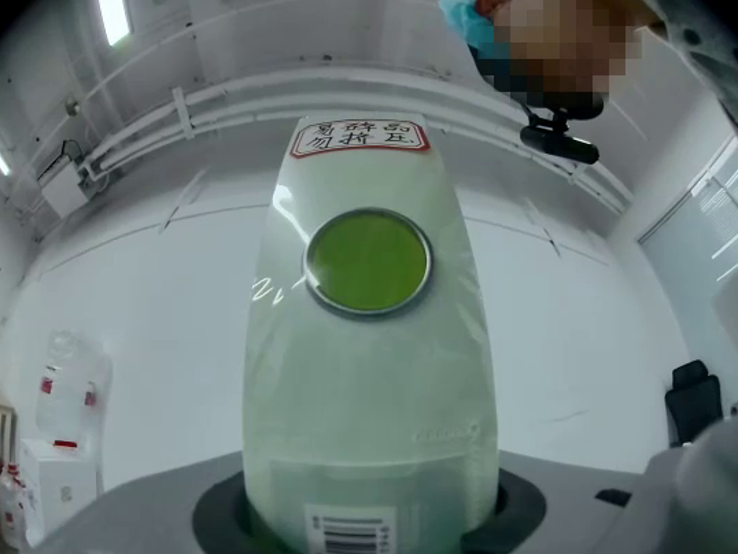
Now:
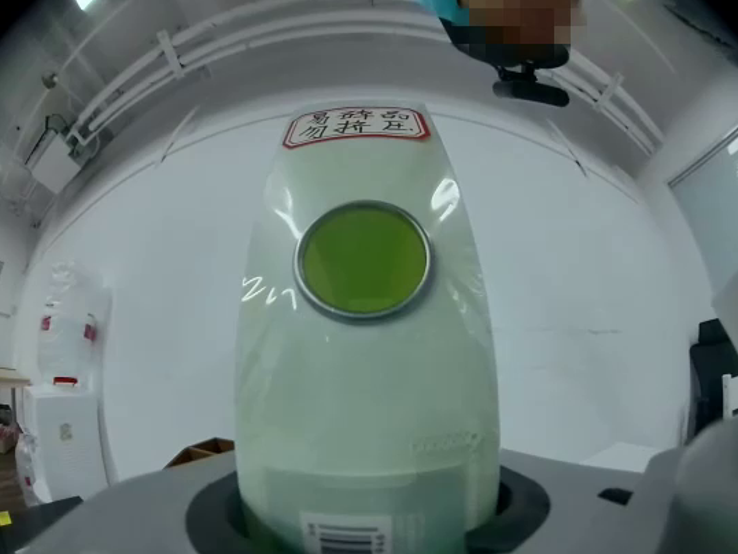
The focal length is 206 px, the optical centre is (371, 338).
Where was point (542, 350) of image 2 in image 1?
[508, 447]
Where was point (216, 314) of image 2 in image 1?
[219, 416]
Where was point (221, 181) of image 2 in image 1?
[223, 273]
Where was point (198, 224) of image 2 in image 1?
[200, 317]
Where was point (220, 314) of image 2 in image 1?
[223, 417]
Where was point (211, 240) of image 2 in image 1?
[214, 339]
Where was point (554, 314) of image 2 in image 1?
[521, 412]
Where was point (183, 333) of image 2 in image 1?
[187, 427]
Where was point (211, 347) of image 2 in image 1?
[216, 446]
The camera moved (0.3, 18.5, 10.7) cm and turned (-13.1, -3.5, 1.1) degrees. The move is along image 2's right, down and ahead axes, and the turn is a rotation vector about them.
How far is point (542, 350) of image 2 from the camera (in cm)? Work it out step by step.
In image 1: (508, 447)
Lens distortion: too large to triangulate
Estimated depth ≈ 50.7 cm
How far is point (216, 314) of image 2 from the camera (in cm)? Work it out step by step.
In image 1: (219, 416)
Lens distortion: too large to triangulate
Estimated depth ≈ 49.6 cm
